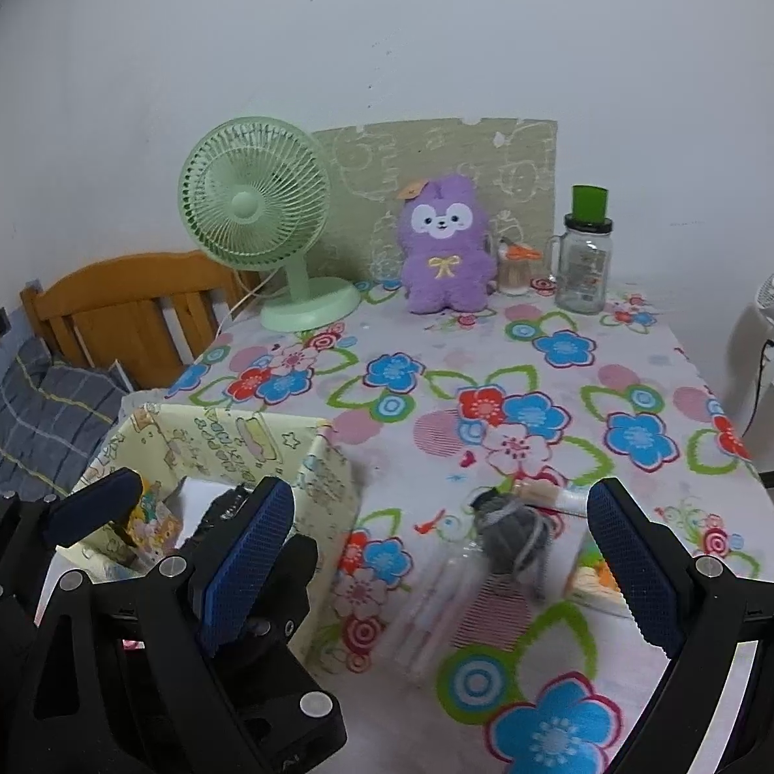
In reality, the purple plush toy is 12.6 centimetres wide.
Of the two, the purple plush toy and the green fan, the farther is the purple plush toy.
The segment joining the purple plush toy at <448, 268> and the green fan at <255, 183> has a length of 29.3 centimetres.
